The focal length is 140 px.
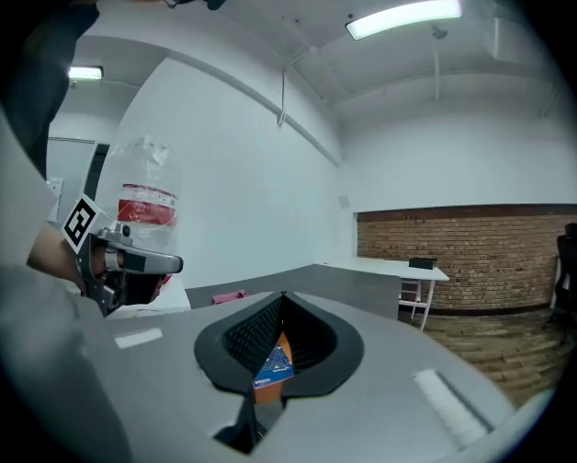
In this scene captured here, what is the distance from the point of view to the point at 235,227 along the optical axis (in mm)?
772

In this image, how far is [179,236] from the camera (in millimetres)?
559

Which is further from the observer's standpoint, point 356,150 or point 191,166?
point 356,150

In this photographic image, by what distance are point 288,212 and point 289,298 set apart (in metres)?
1.000

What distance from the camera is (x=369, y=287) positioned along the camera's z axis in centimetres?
68.7

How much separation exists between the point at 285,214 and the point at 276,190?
0.618 ft

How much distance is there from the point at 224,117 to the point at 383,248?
2107mm

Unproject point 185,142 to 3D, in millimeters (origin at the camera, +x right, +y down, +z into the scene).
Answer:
(-527, -450, 528)

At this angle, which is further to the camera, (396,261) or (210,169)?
(396,261)

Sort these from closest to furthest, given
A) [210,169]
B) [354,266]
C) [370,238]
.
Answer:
[210,169] < [354,266] < [370,238]

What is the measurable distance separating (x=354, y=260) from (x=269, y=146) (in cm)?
139.5

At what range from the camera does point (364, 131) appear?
1.619 metres

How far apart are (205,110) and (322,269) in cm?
138.9

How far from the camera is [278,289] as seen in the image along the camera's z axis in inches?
27.17

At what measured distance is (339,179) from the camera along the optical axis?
70.23 inches

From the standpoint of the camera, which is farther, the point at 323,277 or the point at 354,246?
the point at 354,246

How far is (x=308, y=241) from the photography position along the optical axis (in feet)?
4.164

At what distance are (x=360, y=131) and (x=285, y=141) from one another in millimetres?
1463

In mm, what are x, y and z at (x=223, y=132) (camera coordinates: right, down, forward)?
(-391, -596, 677)

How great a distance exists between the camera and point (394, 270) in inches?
39.09

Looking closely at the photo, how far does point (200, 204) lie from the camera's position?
628mm

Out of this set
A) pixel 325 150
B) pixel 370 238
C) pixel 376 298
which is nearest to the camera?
pixel 376 298

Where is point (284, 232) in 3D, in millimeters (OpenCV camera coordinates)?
(-32, 7, 1051)
